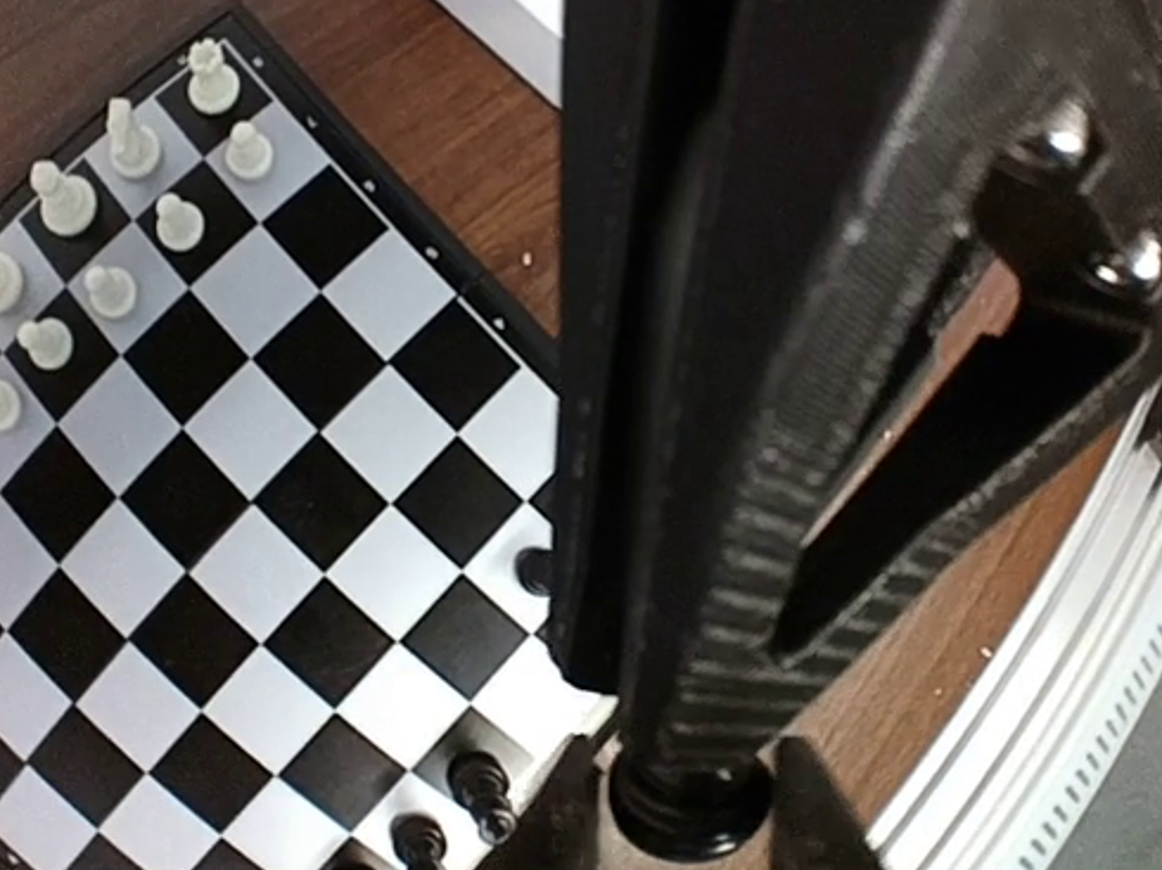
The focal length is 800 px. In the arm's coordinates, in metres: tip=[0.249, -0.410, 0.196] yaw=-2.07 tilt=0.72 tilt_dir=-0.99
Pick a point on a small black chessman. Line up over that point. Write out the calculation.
Small black chessman: pixel (696, 797)
Where the gripper would land: (689, 771)
Gap right in the image ≈ -0.004 m
Gap up in the image ≈ 0.001 m
Image right, in the arm's axes = (cos(yaw), sin(yaw)) = (cos(-2.07), sin(-2.07)) = (-0.479, -0.878)
Image up, in the arm's axes = (-sin(yaw), cos(yaw)) = (0.878, -0.479)
Move = gap right × image right + gap up × image up = -0.004 × (-0.479, -0.878) + 0.001 × (0.878, -0.479) = (0.003, 0.003) m
Target = tip + move = (0.249, -0.410) + (0.003, 0.003) = (0.252, -0.407) m
Distance to move = √(0.003² + 0.003²) = 0.004 m
Lined up before moving (within 0.02 m)? 0.004 < 0.02, so yes
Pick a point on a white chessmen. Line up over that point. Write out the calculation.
White chessmen: pixel (110, 288)
Where the gripper would land: (689, 771)
Gap right in the image ≈ -0.130 m
Gap up in the image ≈ 0.094 m
Image right, in the arm's axes = (cos(yaw), sin(yaw)) = (cos(-2.07), sin(-2.07)) = (-0.479, -0.878)
Image up, in the arm's axes = (-sin(yaw), cos(yaw)) = (0.878, -0.479)
Move = gap right × image right + gap up × image up = -0.130 × (-0.479, -0.878) + 0.094 × (0.878, -0.479) = (0.145, 0.069) m
Target = tip + move = (0.249, -0.410) + (0.145, 0.069) = (0.394, -0.341) m
Distance to move = √(0.145² + 0.069²) = 0.161 m
Lined up before moving (within 0.02 m)? 0.161 ≥ 0.02, so no
